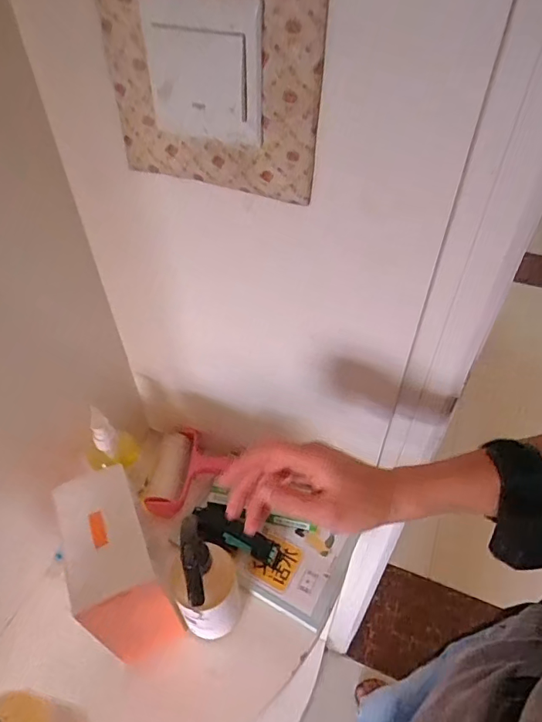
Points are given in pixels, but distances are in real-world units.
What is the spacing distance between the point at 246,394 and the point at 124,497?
0.19 m

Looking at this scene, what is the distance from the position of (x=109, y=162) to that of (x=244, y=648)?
515mm

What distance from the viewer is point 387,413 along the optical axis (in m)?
0.50

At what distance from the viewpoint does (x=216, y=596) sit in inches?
18.25

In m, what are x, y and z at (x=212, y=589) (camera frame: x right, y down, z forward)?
(-0.058, 0.228, 0.467)

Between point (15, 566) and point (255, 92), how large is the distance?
583mm

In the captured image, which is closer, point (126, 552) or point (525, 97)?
point (525, 97)

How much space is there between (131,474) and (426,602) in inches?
40.64

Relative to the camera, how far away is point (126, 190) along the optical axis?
16.73 inches

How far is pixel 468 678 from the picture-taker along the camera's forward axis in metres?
0.37

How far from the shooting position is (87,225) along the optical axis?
46.8 centimetres

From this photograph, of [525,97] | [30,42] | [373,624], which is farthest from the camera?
[373,624]

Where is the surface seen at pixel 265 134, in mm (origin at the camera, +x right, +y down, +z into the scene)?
(-4, -159, 335)

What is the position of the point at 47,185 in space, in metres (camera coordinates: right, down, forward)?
(-0.239, -0.187, 0.502)

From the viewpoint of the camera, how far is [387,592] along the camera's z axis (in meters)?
1.28

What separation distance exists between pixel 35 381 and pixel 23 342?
0.05m

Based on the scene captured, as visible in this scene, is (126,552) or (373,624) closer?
(126,552)

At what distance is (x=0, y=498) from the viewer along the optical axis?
58.5cm

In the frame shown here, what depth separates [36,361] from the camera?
603 millimetres

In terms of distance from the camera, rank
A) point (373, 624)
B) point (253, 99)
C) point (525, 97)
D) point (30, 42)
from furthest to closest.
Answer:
point (373, 624), point (30, 42), point (253, 99), point (525, 97)

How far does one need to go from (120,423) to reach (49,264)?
227mm

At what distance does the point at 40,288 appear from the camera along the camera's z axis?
57.5 centimetres
